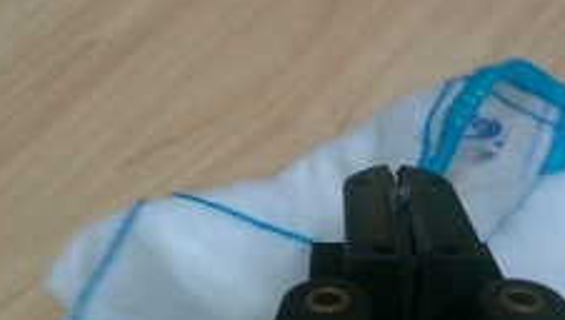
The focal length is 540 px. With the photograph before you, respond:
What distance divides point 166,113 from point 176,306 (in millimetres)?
85

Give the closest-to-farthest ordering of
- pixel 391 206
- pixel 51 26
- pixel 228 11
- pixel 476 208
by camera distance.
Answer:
1. pixel 391 206
2. pixel 476 208
3. pixel 228 11
4. pixel 51 26

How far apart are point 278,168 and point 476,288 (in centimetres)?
10.0

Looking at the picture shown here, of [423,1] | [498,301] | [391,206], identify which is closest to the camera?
[498,301]

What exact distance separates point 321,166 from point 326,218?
0.065 feet

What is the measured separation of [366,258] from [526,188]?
0.065 metres

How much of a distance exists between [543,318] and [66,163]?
0.547 feet

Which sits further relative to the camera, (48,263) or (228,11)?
(228,11)

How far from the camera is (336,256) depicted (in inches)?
3.63

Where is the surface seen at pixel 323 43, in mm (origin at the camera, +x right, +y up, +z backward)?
(15, 40, -191)

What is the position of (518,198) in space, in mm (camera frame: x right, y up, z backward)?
(56, -9, -124)

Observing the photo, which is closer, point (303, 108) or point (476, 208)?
point (476, 208)

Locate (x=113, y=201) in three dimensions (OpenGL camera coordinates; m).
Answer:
(-0.053, -0.013, -0.180)

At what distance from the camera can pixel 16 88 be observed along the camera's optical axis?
218 millimetres

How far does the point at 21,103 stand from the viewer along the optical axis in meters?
0.214

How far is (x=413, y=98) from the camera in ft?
0.530

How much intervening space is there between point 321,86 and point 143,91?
6.5 centimetres

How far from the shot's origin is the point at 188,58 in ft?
0.669

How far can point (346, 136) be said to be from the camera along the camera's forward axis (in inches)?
6.45

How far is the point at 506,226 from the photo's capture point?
126mm

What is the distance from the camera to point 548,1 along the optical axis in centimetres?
17.6

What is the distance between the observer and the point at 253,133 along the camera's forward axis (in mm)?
179

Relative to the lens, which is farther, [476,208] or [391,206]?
[476,208]
